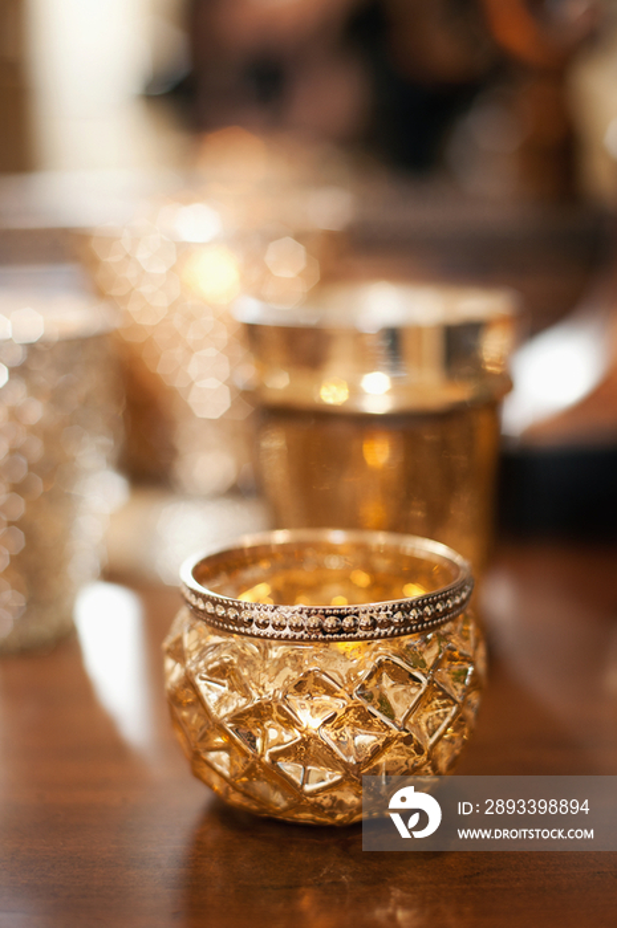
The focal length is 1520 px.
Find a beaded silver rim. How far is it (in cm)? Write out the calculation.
Location: (329, 617)
Opposite edges: (183, 595), (470, 593)
Apparent span = sqrt((470 - 183)**2 + (595 - 593)**2) = 287 px
Real span ~ 7.0 cm
Depth = focal length * real span / apparent span = 1520 * 7.0 / 287 = 37.1 cm
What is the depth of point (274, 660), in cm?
37.6
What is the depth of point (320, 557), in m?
0.46
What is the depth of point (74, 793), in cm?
41.7
